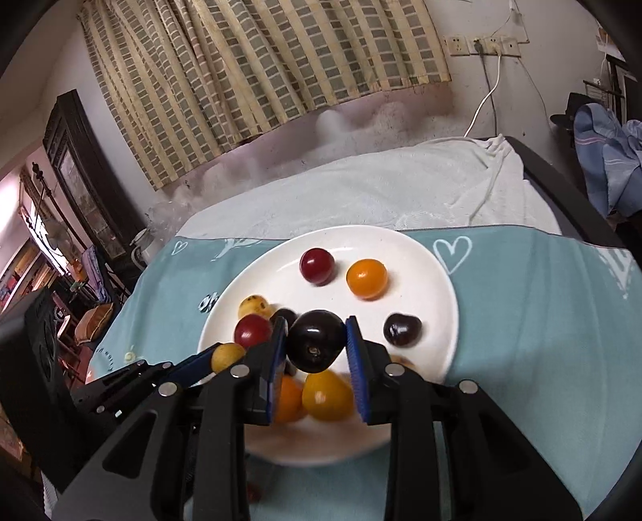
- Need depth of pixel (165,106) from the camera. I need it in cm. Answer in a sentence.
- Seen from the camera, pixel (165,106) lies at a depth of 81.9 cm.
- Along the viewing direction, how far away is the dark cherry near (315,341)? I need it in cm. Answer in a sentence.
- Along the camera's viewing axis, the dark cherry near (315,341) is 11.1 cm out.
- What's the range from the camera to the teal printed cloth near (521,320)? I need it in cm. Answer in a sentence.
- The teal printed cloth near (521,320) lies at roughly 13.8 cm from the camera.
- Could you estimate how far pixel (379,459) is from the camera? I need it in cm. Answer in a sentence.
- The estimated depth of pixel (379,459) from the camera is 13.0 cm.
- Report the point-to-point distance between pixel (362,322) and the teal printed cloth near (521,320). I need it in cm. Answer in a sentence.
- Pixel (362,322) and the teal printed cloth near (521,320) are 14.4 cm apart.
